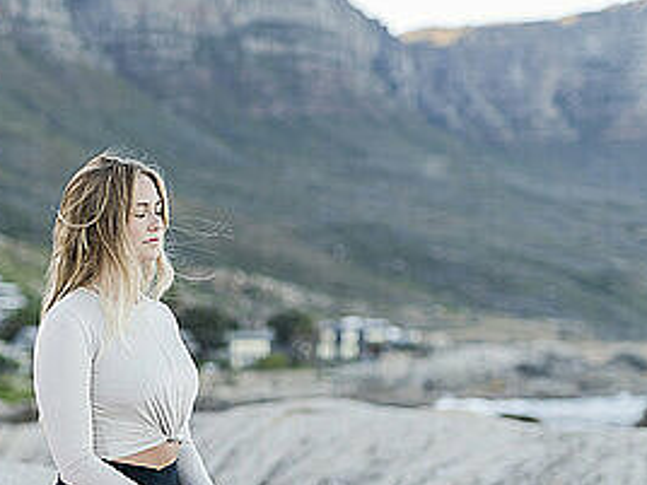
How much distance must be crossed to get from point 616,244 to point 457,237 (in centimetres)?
1199

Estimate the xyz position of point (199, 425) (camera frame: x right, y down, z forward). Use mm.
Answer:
(-1116, 1651, 12433)

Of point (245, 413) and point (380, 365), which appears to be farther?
point (380, 365)

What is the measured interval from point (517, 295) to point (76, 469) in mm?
57544

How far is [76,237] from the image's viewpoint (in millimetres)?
3977

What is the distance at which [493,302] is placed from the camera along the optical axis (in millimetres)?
60121

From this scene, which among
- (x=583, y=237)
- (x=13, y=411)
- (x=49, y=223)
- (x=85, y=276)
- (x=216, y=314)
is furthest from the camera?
(x=583, y=237)

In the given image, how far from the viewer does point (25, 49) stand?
258 ft

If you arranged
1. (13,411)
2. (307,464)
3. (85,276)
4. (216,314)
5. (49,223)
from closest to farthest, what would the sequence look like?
1. (85,276)
2. (307,464)
3. (13,411)
4. (216,314)
5. (49,223)

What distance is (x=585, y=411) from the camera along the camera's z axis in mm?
44220

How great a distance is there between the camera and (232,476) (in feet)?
35.2

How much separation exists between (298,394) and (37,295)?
8.02 metres

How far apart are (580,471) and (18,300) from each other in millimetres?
30287

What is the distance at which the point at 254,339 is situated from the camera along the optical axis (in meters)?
40.7

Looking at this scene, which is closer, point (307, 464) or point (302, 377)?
point (307, 464)

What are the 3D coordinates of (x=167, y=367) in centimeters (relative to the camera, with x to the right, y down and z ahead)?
(-44, 36, 395)

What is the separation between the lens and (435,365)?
47647mm

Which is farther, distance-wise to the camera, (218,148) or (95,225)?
(218,148)

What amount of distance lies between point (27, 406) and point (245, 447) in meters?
17.6

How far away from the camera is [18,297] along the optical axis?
123 ft

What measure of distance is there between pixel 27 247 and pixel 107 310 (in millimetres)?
41407

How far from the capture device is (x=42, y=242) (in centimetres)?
4551

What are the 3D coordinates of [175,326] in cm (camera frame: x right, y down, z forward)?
(-44, 25, 407)
